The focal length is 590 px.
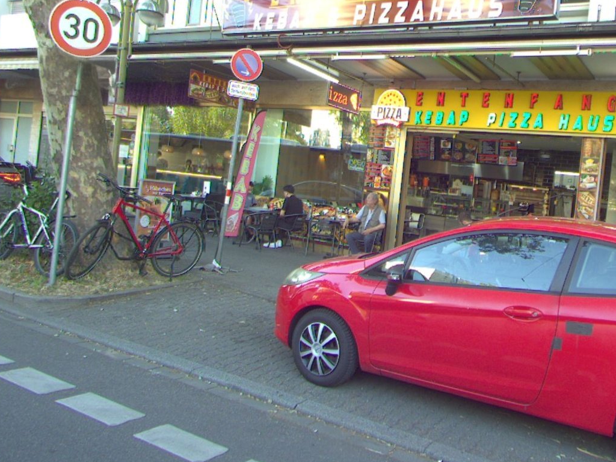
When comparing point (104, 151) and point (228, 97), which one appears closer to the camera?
point (104, 151)

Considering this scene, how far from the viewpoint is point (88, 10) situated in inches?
254

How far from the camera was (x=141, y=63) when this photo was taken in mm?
12328

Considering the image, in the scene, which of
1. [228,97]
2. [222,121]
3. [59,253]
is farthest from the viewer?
[222,121]

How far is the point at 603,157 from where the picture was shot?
28.9 ft

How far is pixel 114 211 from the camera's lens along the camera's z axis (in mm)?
7143

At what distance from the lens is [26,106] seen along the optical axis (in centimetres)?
1878

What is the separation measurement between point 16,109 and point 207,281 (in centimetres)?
1410

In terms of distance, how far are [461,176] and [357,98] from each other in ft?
17.7

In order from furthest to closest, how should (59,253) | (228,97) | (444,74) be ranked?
1. (228,97)
2. (444,74)
3. (59,253)

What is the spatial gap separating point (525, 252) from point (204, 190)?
1215cm

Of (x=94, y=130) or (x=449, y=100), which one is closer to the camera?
(x=94, y=130)

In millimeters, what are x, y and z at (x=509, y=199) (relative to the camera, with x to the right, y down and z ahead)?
(4652, -701, 13229)

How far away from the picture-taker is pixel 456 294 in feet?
13.2

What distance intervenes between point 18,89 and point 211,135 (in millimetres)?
6187

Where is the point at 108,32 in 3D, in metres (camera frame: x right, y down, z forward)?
(-2.09, -2.04, 6.56)

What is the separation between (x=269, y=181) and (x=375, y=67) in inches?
161

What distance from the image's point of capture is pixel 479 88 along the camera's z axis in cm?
989

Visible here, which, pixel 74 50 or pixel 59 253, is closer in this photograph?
pixel 74 50

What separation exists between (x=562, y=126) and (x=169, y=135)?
960 cm

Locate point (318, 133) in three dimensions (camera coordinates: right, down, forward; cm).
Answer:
(23, -190, 1206)

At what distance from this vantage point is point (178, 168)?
72.7 ft

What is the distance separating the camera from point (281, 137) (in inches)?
515
